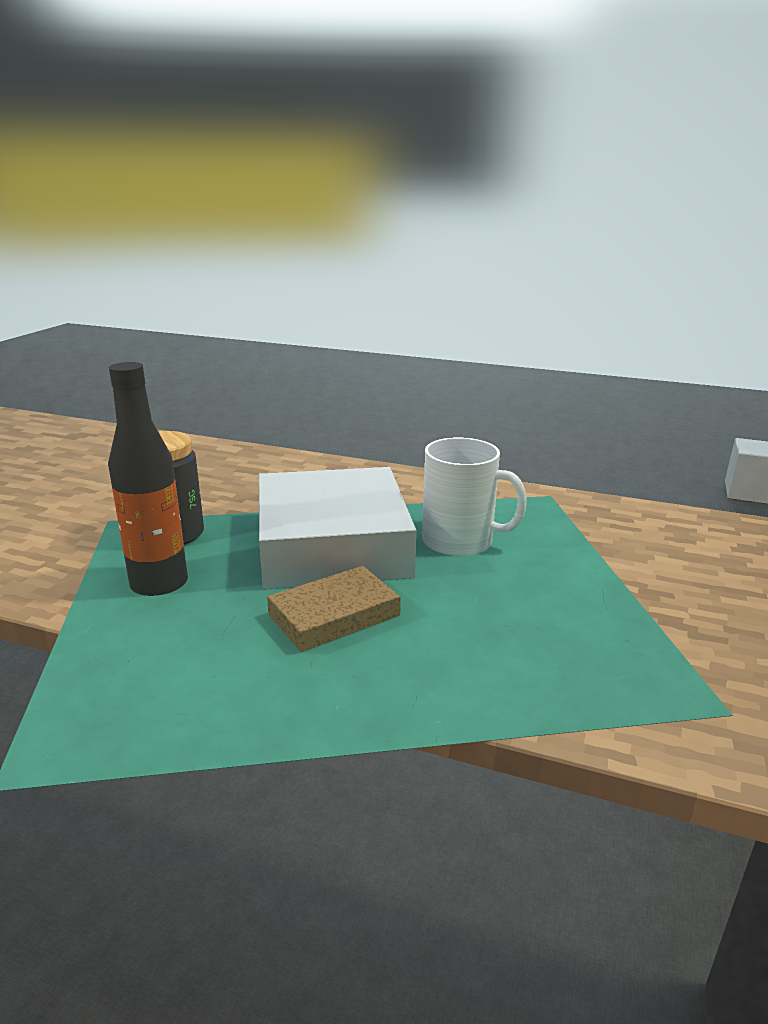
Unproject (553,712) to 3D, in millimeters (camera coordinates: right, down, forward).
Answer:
(139, 164, 587)

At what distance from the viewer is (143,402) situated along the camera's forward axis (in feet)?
2.192

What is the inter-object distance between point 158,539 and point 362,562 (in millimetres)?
207

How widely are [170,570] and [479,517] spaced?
1.100 feet

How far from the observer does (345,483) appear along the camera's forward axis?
33.35 inches

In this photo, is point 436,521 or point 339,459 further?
point 339,459

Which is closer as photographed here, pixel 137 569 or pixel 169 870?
pixel 137 569

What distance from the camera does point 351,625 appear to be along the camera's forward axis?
2.216 ft

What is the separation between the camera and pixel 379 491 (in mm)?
828

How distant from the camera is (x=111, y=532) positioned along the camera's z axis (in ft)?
2.813

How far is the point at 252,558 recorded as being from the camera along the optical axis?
0.805 m

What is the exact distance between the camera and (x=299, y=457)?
1.076m

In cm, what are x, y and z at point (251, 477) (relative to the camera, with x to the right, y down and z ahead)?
(-18.6, -4.9, 100.8)

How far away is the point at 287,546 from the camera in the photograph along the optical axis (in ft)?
2.393

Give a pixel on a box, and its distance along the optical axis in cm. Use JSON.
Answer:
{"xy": [333, 526], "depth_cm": 74.9}

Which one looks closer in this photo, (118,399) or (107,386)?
(118,399)

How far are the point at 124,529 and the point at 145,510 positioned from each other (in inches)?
1.37

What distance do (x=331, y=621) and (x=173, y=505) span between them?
0.660 ft
